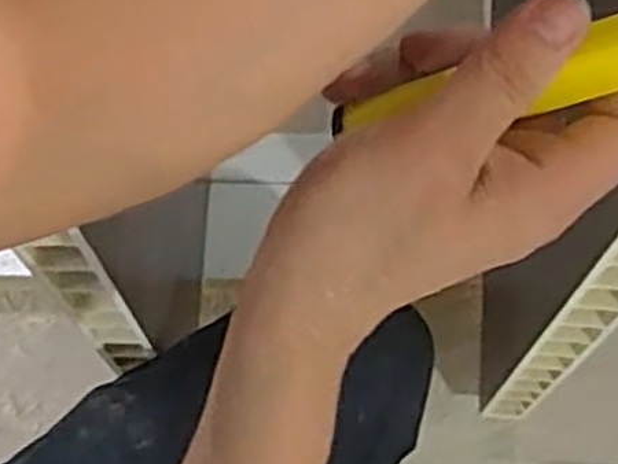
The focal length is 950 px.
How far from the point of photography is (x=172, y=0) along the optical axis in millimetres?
236

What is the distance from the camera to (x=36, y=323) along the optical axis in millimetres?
954

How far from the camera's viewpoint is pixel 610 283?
51.9 centimetres

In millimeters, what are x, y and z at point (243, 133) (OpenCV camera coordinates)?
(-18, -28, 272)

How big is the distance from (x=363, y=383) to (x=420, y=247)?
402 millimetres

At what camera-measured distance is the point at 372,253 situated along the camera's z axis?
0.284 metres

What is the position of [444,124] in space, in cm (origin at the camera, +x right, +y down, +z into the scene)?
(4.0, -3.2, 27.5)

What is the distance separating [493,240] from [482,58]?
0.056 meters

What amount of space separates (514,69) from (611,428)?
696 millimetres

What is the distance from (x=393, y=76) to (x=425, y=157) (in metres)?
0.058

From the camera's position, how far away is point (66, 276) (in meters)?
0.534

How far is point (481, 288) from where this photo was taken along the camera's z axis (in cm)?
92.5

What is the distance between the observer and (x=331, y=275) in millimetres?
289

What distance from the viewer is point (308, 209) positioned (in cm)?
28.6

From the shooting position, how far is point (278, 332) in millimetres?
297

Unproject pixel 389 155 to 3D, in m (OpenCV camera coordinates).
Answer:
(0.024, -0.022, 0.277)

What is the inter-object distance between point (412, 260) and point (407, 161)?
0.104ft

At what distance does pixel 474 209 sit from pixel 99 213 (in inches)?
4.48
